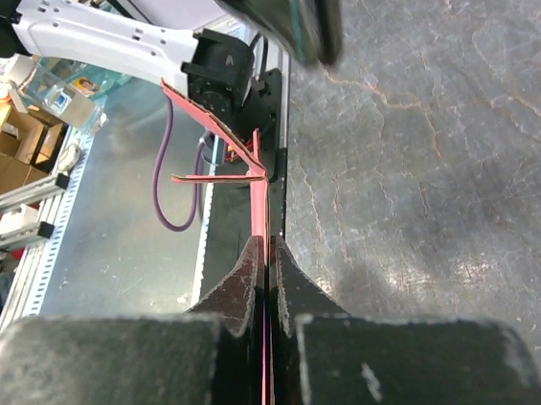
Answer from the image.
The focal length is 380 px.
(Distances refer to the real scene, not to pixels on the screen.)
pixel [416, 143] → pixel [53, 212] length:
69.4cm
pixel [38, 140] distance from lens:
246.6cm
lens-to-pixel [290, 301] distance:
8.4cm
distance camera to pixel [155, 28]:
42.4cm
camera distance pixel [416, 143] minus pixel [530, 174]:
7.3cm
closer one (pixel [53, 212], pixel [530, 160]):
pixel [530, 160]
